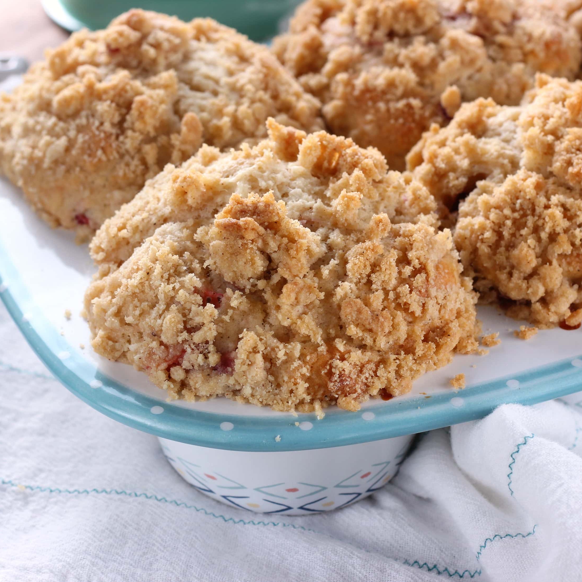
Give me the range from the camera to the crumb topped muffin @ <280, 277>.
11.9 in.

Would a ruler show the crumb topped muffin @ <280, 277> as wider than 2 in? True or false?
True.

